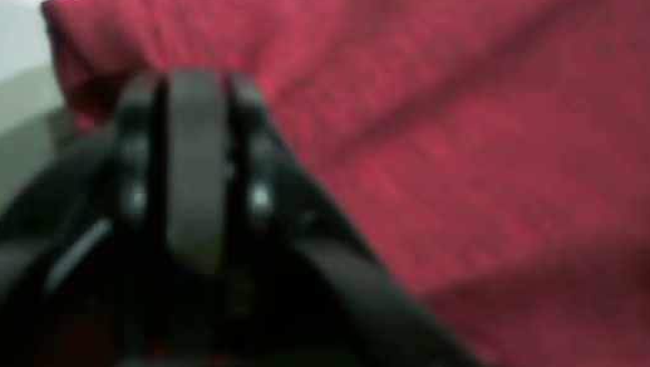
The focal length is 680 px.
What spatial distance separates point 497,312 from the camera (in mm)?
143

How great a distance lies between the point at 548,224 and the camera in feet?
0.484

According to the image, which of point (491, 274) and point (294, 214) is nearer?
point (294, 214)

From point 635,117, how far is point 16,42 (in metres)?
0.133

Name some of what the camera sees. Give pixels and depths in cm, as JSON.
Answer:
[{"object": "T-shirt", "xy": [629, 152], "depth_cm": 15.9}]

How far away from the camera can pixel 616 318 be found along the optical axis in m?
0.152

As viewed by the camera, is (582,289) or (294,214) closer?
(294,214)

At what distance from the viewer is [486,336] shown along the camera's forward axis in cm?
14.1

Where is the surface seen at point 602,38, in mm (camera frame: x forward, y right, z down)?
(164, 59, -32)

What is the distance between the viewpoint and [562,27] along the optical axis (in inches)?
6.35

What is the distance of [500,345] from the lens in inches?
5.61

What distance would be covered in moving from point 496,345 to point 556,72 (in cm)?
6.0

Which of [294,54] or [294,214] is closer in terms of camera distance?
[294,214]

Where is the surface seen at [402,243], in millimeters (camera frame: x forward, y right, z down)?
(138, 14, 12)

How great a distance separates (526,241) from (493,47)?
41 millimetres

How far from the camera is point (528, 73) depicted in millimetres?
157

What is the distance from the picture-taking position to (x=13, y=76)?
5.28 inches

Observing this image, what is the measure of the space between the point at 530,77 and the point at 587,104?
0.045ft
